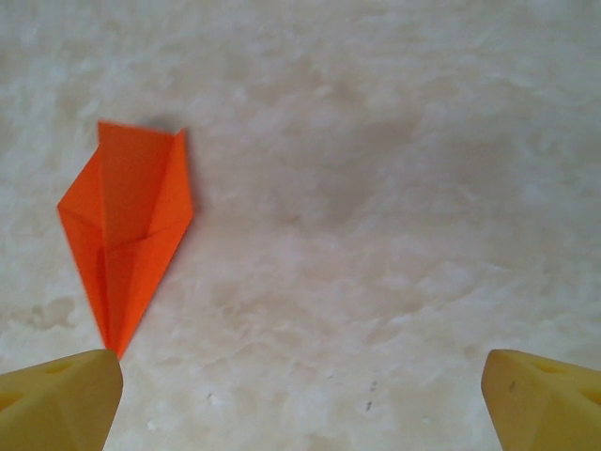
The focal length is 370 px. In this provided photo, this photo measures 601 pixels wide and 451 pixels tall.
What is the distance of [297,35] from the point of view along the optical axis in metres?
0.37

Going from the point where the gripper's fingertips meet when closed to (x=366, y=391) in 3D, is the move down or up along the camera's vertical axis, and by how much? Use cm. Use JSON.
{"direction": "down", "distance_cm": 8.3}

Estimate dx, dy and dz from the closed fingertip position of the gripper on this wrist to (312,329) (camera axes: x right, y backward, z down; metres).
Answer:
(0.008, -0.192, 0.042)

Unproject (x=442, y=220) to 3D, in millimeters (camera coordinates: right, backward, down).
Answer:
(115, -300, -8)

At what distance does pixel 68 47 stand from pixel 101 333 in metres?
0.32

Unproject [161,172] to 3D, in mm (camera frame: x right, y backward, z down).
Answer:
(-124, -330, -51)

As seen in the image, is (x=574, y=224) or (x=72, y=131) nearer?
(x=574, y=224)

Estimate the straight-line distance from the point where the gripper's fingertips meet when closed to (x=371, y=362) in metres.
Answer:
0.20

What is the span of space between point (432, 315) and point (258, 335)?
0.13 metres

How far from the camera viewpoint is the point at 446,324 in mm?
276

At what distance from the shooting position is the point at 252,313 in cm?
29.4

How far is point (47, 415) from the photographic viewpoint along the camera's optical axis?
0.07 meters

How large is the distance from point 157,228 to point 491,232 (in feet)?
0.91

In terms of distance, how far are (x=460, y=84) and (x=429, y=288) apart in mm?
192

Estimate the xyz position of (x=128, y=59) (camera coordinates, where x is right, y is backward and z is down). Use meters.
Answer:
(-0.183, -0.387, -0.180)

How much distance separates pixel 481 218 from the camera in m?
0.30

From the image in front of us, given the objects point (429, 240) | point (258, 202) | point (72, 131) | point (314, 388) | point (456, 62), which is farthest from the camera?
point (72, 131)

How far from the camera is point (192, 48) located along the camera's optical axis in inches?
15.04

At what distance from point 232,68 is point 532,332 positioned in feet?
1.15

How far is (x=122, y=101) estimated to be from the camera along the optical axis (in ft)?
1.22

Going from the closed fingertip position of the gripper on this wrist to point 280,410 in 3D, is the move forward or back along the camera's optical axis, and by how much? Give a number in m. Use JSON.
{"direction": "forward", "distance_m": 0.177}

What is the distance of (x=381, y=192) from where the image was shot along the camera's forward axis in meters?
0.31

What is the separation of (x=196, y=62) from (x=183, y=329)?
0.864 ft

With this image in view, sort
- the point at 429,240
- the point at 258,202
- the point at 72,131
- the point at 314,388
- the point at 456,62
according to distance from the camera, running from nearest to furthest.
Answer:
the point at 314,388, the point at 429,240, the point at 258,202, the point at 456,62, the point at 72,131

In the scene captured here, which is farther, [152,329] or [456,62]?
[456,62]

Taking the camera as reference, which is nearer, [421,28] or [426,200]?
[426,200]

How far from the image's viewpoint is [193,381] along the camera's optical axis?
11.15 inches
